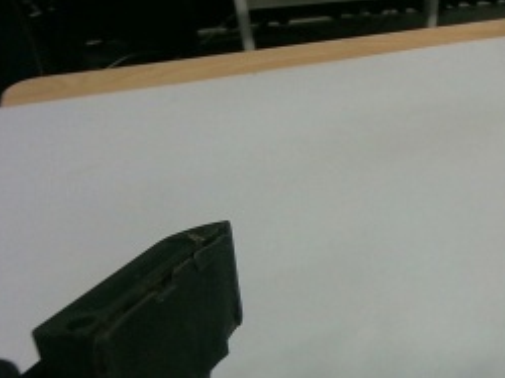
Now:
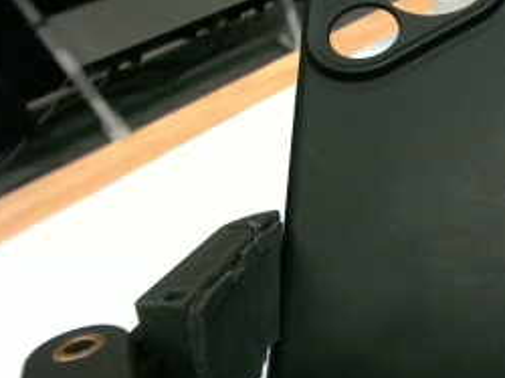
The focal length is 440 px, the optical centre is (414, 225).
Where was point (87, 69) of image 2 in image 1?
[251, 14]
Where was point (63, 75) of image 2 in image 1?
[230, 14]
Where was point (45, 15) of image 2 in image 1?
out of view
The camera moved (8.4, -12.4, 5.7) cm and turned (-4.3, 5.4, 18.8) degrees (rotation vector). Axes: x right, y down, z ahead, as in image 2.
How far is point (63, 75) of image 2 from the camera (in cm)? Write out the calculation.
Same point in image 1: (230, 14)
Lens distortion: small
With the camera's turn undone = (230, 14) rotated by (4.3, -5.4, -18.8) degrees = (101, 45)
Parallax in x = 101 - 63 = 38 px
Pixels from centre = 101 - 414 = -313 px
Depth = (focal length * move right - pixels from centre * move ahead) / parallax = (440 * 8.4 - (-313) * 5.7) / 38 = (3696 - (-1784.1)) / 38 = 5480.1 / 38 = 144.2 cm
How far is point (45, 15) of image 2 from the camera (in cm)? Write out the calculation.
Same point in image 1: out of view, so can't triangulate
Depth ≈ 124.1 cm
